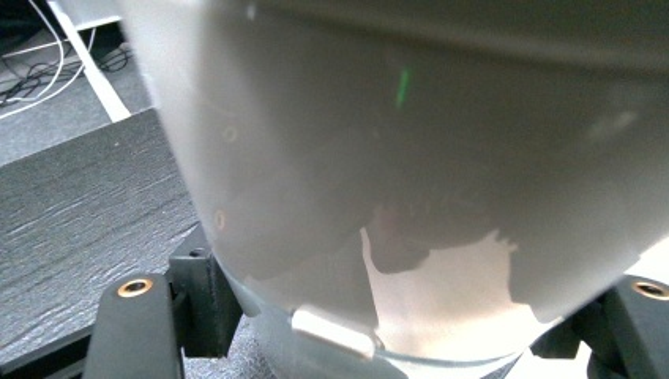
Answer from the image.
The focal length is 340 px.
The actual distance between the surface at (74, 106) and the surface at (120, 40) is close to 1.7 feet.
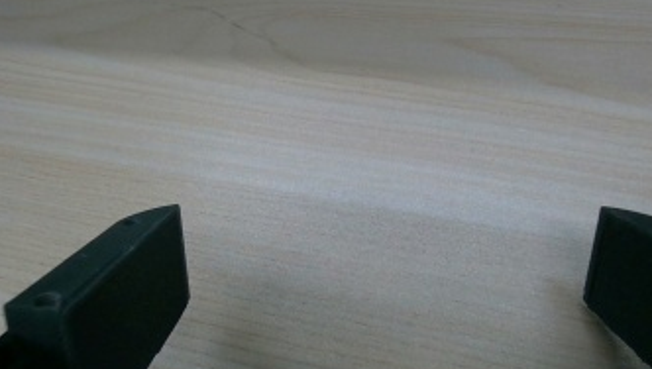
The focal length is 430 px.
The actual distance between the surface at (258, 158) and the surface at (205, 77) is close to 0.2 feet.
